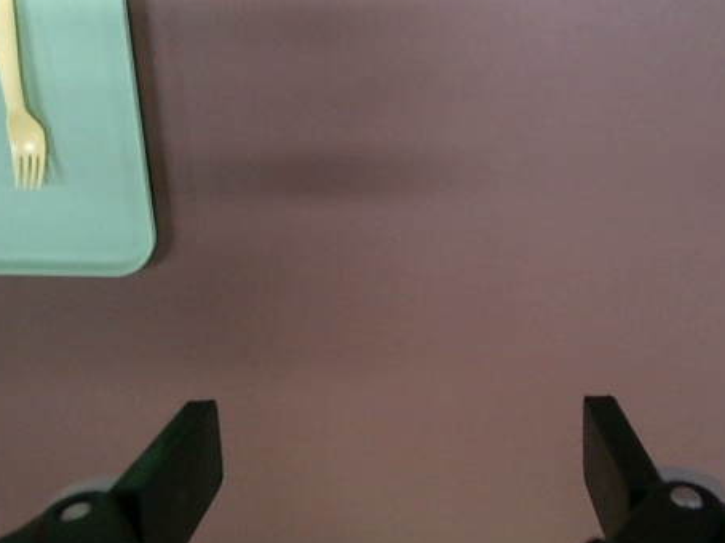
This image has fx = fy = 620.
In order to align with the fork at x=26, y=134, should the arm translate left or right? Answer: left
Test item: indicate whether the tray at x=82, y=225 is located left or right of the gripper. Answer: left
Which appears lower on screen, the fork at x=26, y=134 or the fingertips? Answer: the fingertips
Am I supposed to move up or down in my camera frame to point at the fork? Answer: up
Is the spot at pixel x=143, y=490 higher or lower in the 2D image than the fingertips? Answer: lower
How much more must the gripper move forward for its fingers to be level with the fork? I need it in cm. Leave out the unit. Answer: 28.5
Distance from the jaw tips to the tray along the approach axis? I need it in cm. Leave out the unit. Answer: 30.4
